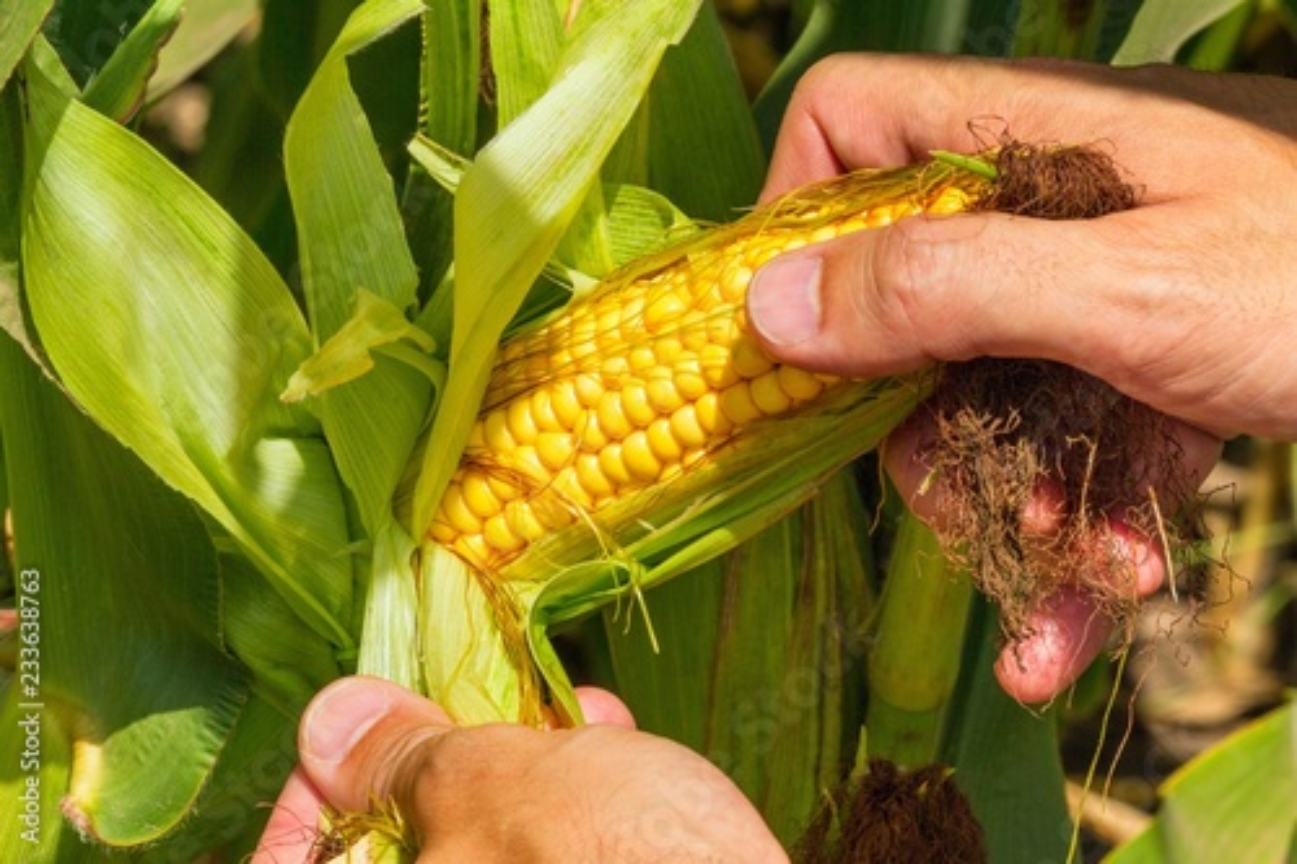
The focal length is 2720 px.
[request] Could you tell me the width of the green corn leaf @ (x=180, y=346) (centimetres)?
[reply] ~4.5 centimetres.
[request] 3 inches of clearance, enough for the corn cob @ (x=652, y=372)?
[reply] Yep.
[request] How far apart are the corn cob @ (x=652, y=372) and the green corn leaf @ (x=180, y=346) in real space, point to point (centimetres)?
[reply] ~9.2 centimetres.
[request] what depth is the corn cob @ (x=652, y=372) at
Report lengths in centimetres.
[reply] ~52.7 centimetres.
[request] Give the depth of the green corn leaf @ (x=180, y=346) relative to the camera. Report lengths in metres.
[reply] ~0.527 metres.
